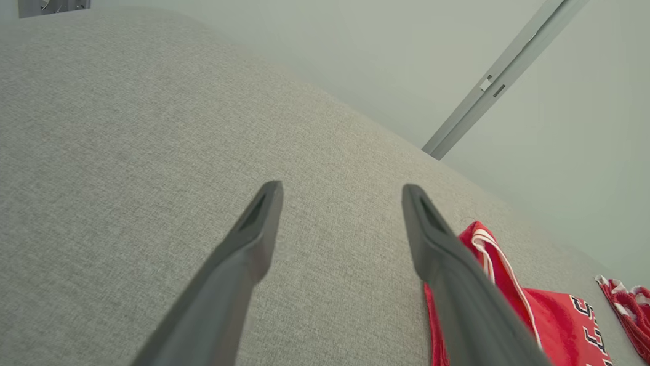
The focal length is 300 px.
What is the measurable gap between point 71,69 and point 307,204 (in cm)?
22.4

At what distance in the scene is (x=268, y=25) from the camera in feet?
2.260

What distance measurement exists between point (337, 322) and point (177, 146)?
0.176m

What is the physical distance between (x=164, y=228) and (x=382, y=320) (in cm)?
16.0

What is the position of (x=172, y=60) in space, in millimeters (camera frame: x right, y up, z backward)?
(-160, 128, -316)

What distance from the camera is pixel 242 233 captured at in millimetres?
85

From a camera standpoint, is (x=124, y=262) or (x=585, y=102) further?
(x=585, y=102)

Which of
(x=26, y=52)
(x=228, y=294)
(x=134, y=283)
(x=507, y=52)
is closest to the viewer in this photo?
(x=228, y=294)

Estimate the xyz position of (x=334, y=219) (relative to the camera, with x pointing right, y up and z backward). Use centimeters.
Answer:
(0.9, -3.1, -26.0)

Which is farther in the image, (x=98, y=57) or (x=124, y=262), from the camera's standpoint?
(x=98, y=57)

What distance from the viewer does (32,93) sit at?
0.209 metres

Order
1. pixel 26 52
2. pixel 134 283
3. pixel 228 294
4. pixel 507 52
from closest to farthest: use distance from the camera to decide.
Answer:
pixel 228 294, pixel 134 283, pixel 26 52, pixel 507 52

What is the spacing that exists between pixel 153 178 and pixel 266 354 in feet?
0.445

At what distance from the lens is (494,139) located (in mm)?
760

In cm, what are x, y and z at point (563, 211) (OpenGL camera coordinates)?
(68.2, -8.2, -82.8)

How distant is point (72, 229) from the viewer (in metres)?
0.166

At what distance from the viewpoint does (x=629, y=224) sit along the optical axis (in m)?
0.807

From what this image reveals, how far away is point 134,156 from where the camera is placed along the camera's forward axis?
213mm

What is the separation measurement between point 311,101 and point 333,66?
359 mm

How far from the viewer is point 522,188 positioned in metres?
0.816

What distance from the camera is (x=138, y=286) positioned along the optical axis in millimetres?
165

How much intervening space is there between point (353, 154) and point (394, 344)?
20.4 cm

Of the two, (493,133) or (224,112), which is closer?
(224,112)
